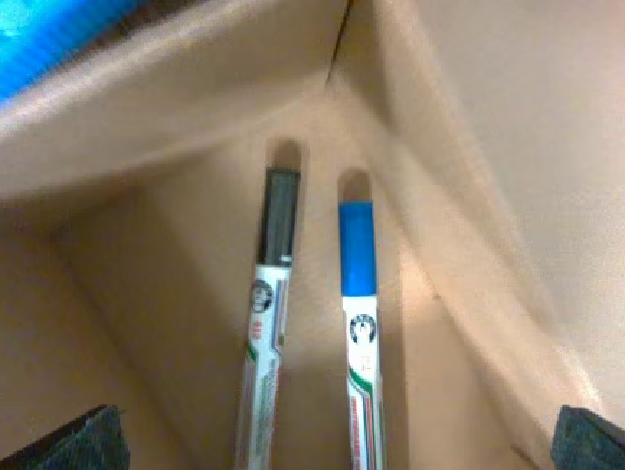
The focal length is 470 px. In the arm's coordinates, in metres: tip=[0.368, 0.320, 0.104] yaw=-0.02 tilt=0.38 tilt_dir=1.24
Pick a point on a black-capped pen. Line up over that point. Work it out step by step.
Black-capped pen: pixel (265, 339)
Going straight down, the gripper lands at: (314, 322)
Offset right in the image: about -0.021 m
Offset up in the image: about -0.005 m
Image right, in the arm's axes = (cos(yaw), sin(yaw)) = (cos(-0.02), sin(-0.02)) = (1.000, -0.020)
Image up, in the arm's axes = (-sin(yaw), cos(yaw)) = (0.020, 1.000)
Move = offset right * image right + offset up * image up = -0.021 * (1.000, -0.020) + (-0.005) * (0.020, 1.000) = (-0.021, -0.005) m
New position = tip + move = (0.368, 0.320) + (-0.021, -0.005) = (0.347, 0.315) m
Distance to move = sqrt((-0.021)^2 + (-0.005)^2) = 0.022 m
Lined up before the move (within 0.02 m)? 0.022 >= 0.02, so no
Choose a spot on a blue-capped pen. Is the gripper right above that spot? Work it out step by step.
Blue-capped pen: pixel (363, 362)
Going straight down, the gripper lands at: (314, 322)
Offset right in the image: about 0.019 m
Offset up in the image: about -0.016 m
Image right, in the arm's axes = (cos(yaw), sin(yaw)) = (cos(-0.02), sin(-0.02)) = (1.000, -0.020)
Image up, in the arm's axes = (-sin(yaw), cos(yaw)) = (0.020, 1.000)
Move = offset right * image right + offset up * image up = 0.019 * (1.000, -0.020) + (-0.016) * (0.020, 1.000) = (0.019, -0.016) m
New position = tip + move = (0.368, 0.320) + (0.019, -0.016) = (0.387, 0.304) m
Distance to move = sqrt(0.019^2 + (-0.016)^2) = 0.025 m
Lined up (within 0.02 m)? 0.025 >= 0.02, so no
